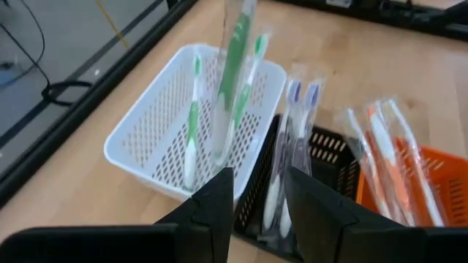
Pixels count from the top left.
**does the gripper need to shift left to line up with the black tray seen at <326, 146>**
no

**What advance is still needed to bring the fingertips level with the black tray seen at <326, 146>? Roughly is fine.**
7 inches

